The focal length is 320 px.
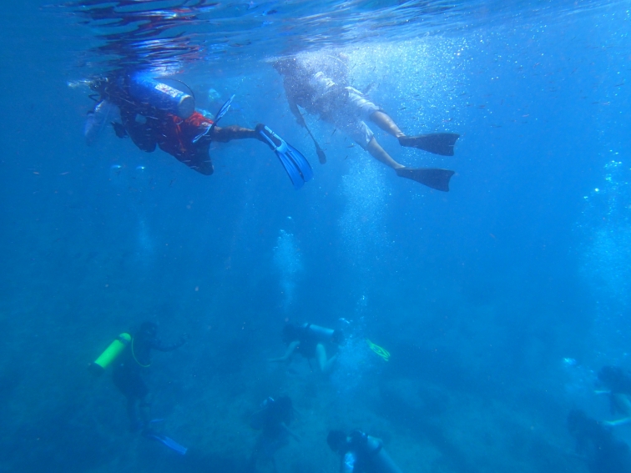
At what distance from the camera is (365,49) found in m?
17.1

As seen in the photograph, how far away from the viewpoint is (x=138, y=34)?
900 centimetres

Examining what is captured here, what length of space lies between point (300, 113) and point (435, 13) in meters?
8.27

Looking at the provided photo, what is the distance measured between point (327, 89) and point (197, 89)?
2169cm

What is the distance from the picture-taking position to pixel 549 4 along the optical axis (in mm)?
15089

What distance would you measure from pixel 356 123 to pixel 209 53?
8.72 m

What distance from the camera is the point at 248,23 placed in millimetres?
9466

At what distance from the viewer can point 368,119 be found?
7064 mm

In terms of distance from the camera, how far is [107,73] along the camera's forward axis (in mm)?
13379

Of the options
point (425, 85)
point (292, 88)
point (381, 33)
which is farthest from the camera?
point (425, 85)

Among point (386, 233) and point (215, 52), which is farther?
point (386, 233)

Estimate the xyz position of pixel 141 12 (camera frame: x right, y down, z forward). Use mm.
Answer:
(-4116, -5303, 7607)

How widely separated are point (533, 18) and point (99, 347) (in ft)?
90.4

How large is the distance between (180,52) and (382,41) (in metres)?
9.62

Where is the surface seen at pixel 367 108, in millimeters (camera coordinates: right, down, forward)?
(1117, -2721, 6858)

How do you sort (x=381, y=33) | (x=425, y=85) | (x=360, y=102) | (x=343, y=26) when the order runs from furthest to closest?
(x=425, y=85) > (x=381, y=33) > (x=343, y=26) > (x=360, y=102)

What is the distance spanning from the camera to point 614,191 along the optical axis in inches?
1929

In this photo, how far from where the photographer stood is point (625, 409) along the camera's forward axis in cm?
892

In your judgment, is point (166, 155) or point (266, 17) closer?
point (266, 17)

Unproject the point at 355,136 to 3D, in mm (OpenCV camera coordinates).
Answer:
(911, -2287, 7357)

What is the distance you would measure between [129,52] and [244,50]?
4303 mm

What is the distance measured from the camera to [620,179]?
5883 centimetres

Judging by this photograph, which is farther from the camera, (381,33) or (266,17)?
(381,33)
